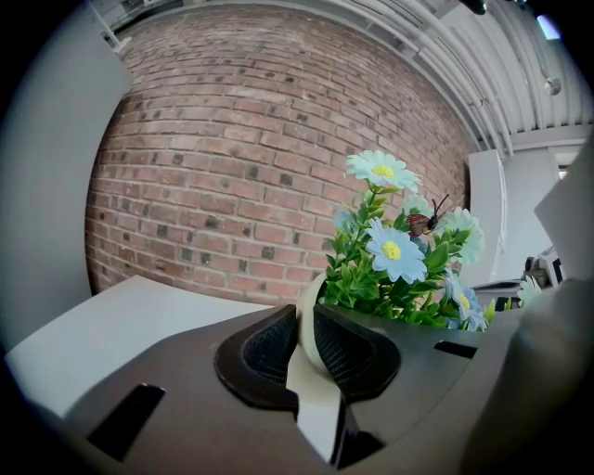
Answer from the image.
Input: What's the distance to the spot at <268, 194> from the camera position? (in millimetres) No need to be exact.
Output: 406mm
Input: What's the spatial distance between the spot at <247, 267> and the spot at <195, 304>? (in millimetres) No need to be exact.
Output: 189mm
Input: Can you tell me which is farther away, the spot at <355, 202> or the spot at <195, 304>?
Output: The spot at <355, 202>
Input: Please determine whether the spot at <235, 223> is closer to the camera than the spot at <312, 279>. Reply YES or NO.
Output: YES
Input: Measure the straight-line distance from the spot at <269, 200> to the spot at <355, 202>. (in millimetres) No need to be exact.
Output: 294mm
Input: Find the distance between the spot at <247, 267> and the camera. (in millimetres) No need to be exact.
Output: 419mm
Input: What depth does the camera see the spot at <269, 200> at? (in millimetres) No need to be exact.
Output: 409mm
